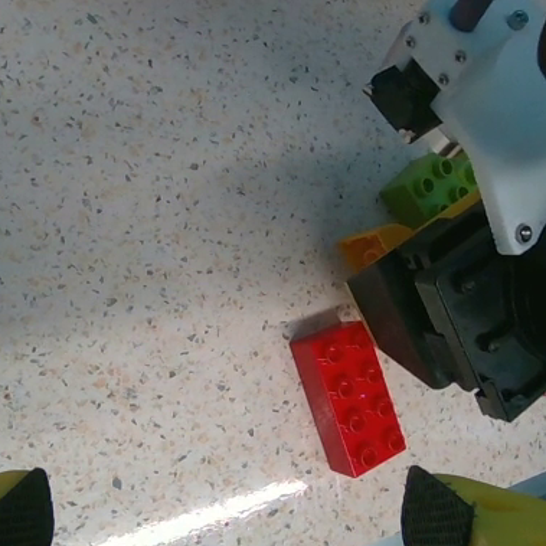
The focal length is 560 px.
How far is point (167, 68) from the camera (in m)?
0.25
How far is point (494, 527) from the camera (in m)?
0.07
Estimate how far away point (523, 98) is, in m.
0.16
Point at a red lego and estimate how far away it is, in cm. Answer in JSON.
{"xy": [337, 362], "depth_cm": 24.3}
